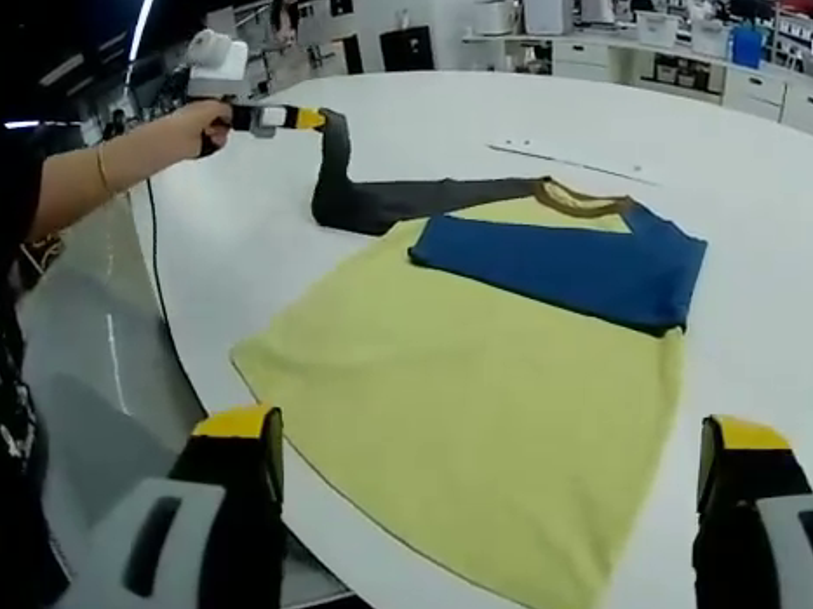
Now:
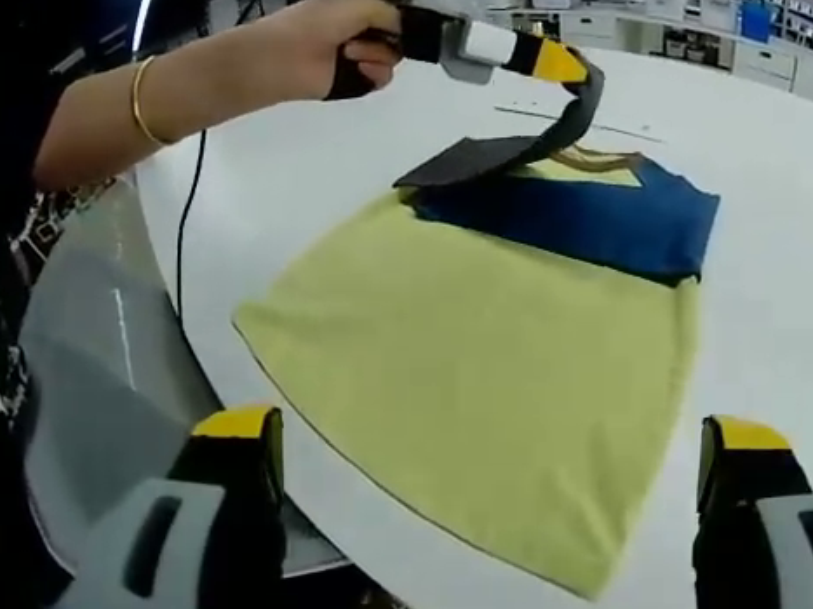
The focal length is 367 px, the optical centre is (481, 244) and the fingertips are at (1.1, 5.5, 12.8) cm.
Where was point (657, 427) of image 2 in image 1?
[640, 474]
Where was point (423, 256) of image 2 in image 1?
[417, 301]
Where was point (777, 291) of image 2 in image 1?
[760, 338]
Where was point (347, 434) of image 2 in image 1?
[346, 474]
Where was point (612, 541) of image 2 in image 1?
[598, 574]
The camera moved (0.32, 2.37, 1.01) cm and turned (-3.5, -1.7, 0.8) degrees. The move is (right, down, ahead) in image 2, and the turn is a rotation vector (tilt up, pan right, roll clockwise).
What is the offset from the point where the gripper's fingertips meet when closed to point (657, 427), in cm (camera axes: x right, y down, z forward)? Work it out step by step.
In image 1: (640, 474)
Lens distortion: too large to triangulate
Depth ~ 18.7 cm
Right of the camera ~ 10.8 cm
Down from the camera ~ 11.2 cm
Offset = (right, down, depth) - fingertips = (10.8, 11.2, 18.7) - (1.1, 5.5, 12.8) = (9.7, 5.7, 5.9) cm
Between the fingers? no
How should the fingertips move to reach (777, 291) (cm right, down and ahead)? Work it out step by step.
In image 1: (760, 338)
Lens distortion: too large to triangulate
Depth ~ 23.5 cm
Right of the camera ~ 25.0 cm
Down from the camera ~ 3.9 cm
Offset = (right, down, depth) - fingertips = (25.0, 3.9, 23.5) - (1.1, 5.5, 12.8) = (23.9, -1.6, 10.7) cm
Between the fingers? no
